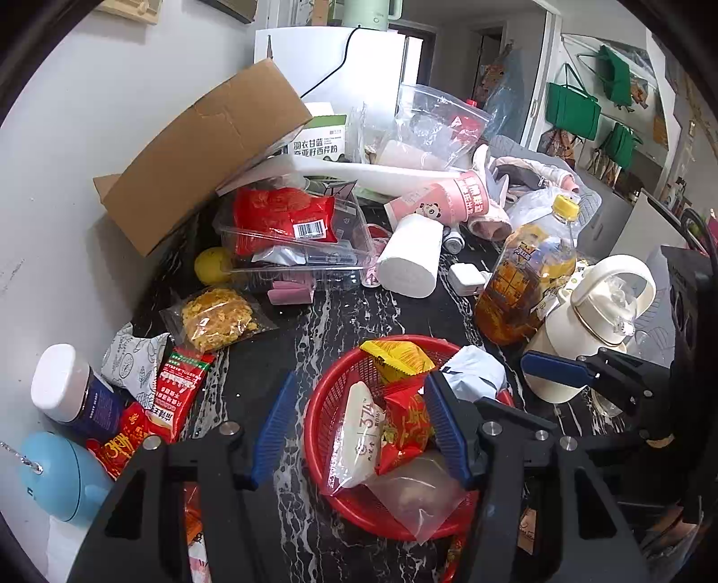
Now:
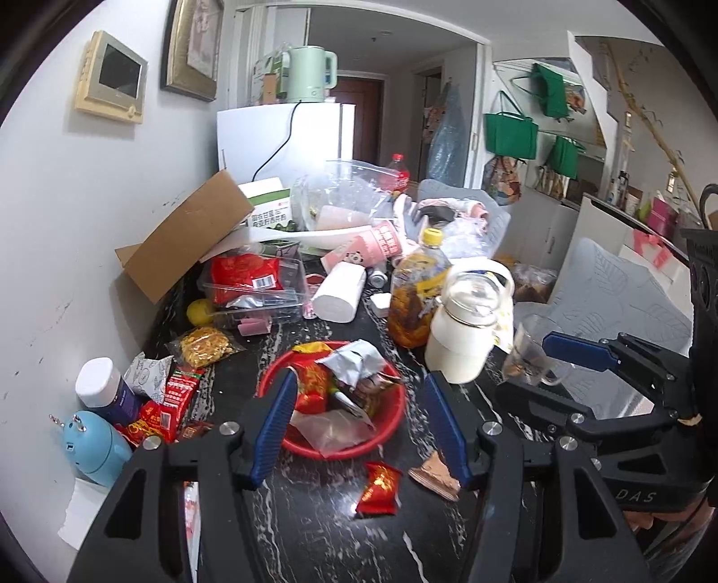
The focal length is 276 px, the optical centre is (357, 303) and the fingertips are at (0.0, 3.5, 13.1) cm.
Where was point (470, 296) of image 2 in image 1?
[612, 303]
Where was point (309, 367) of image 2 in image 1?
[411, 406]
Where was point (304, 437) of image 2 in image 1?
[377, 499]
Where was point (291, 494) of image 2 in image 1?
[344, 561]
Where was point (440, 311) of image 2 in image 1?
[567, 313]
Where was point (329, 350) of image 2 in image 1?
[436, 366]
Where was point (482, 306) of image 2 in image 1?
[625, 322]
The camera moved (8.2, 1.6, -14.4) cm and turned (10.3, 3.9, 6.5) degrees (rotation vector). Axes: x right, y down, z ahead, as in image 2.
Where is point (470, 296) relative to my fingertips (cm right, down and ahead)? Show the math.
In image 1: (612, 303)
Lens distortion: too large to triangulate
Estimated depth ~ 33.3 cm
Right of the camera ~ 14.5 cm
Down from the camera ~ -0.9 cm
From the fingertips = (right, down, depth) - fingertips = (14.5, -0.9, 33.3) - (0.0, 3.5, 13.1) = (14.5, -4.4, 20.2) cm
Between the fingers? no
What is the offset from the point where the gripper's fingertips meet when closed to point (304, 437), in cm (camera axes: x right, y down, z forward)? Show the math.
In image 1: (377, 499)
Lens distortion: too large to triangulate
Estimated depth ~ 27.3 cm
Right of the camera ~ -5.8 cm
Down from the camera ~ 14.6 cm
From the fingertips = (right, down, depth) - fingertips = (-5.8, 14.6, 27.3) - (0.0, 3.5, 13.1) = (-5.8, 11.1, 14.2) cm
Between the fingers? no
